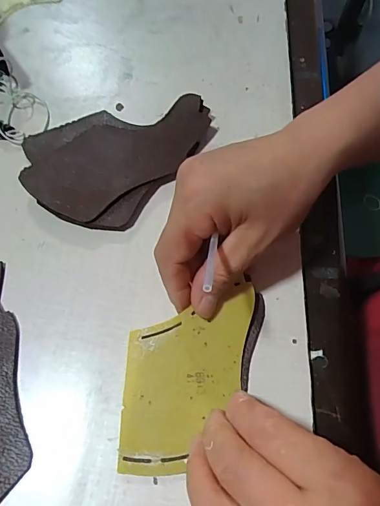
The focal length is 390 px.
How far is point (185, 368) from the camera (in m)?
0.230
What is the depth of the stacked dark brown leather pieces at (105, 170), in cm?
31.7
